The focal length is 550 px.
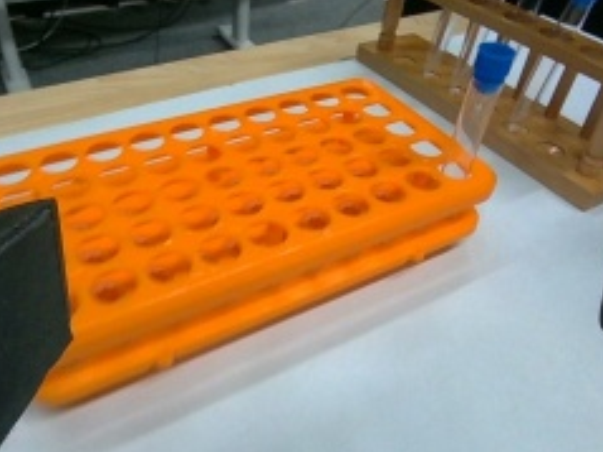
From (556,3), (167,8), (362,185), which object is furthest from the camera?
(167,8)

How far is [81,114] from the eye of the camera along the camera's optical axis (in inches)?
16.58

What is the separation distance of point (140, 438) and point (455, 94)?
1.097ft

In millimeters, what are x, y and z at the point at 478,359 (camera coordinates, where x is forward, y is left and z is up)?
(260, -82, -62)

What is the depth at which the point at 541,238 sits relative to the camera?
0.33 metres

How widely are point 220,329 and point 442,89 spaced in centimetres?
28.8

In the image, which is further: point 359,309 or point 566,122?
point 566,122

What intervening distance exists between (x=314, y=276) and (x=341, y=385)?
1.94 inches

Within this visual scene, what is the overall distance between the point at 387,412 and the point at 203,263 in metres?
0.10

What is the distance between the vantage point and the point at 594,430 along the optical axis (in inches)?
9.37

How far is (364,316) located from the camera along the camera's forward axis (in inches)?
10.71

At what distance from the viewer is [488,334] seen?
0.890ft

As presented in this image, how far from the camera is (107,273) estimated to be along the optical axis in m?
0.21

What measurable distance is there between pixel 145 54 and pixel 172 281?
70.46 inches

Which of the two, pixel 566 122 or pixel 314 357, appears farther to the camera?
pixel 566 122

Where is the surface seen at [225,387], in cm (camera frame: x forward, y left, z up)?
(23.6, 3.3, -6.9)

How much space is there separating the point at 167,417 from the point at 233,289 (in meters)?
0.06

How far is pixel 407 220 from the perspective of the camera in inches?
10.35

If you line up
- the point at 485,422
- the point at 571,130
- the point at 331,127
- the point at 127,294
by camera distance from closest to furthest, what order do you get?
1. the point at 127,294
2. the point at 485,422
3. the point at 331,127
4. the point at 571,130

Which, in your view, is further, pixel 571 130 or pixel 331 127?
pixel 571 130

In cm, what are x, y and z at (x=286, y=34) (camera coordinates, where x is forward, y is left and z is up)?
(207.6, 5.9, 73.8)

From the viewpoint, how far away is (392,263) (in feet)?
0.91

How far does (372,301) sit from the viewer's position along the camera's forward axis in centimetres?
28.0
